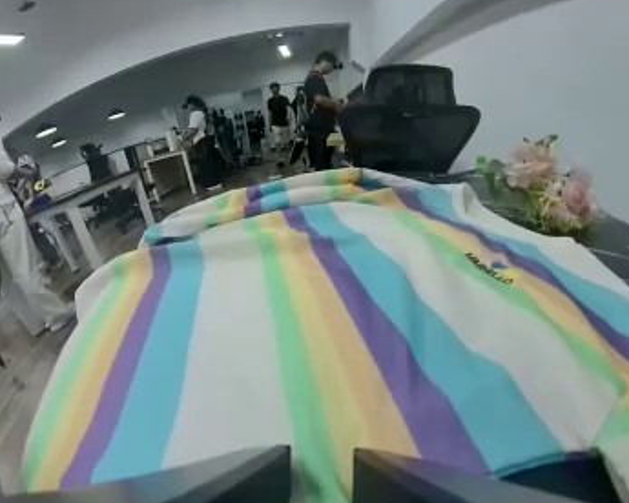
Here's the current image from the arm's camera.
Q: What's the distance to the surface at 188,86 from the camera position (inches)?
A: 175.6 inches
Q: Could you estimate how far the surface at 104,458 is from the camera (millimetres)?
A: 94 millimetres
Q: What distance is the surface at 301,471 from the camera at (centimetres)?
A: 8.7 centimetres
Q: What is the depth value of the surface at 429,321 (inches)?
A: 6.3 inches
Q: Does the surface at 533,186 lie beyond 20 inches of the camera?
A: no
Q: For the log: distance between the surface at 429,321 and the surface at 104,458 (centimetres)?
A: 20.1 centimetres
